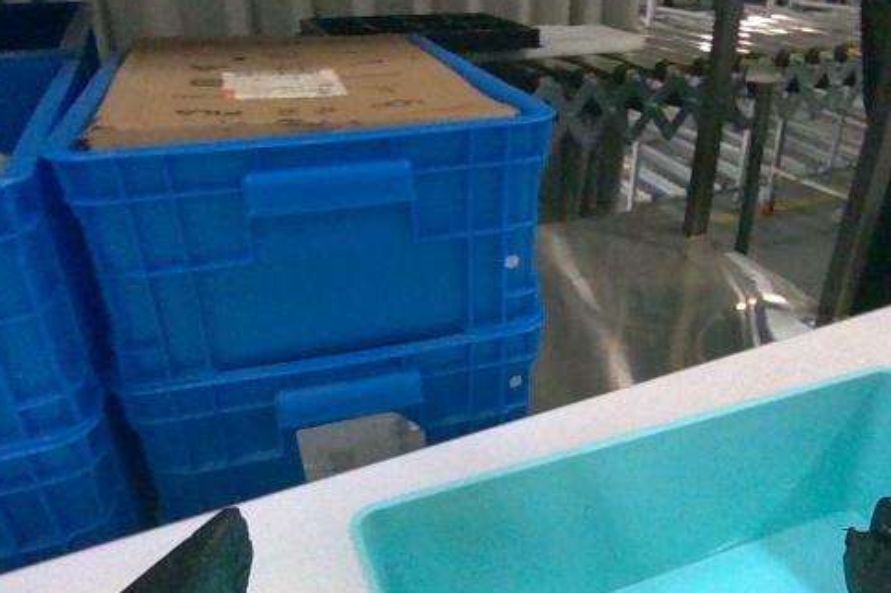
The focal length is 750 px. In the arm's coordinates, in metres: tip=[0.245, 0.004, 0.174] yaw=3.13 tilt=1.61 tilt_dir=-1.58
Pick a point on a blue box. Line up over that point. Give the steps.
Blue box: pixel (300, 247)
Where the gripper would land: below the image
Offset right in the image ≈ -0.136 m
Offset up in the image ≈ 0.387 m
Image right, in the arm's axes = (cos(yaw), sin(yaw)) = (cos(3.13), sin(3.13)) = (-1.000, 0.012)
Image up, in the arm's axes = (-sin(yaw), cos(yaw)) = (-0.012, -1.000)
Move = offset right × image right + offset up × image up = -0.136 × (-1.000, 0.012) + 0.387 × (-0.012, -1.000) = (0.131, -0.389) m
Target = tip + move = (0.245, 0.004) + (0.131, -0.389) = (0.376, -0.385) m
Distance to move = √(0.131² + (-0.389)²) = 0.410 m
Lined up before moving (within 0.02 m)? 0.410 ≥ 0.02, so no
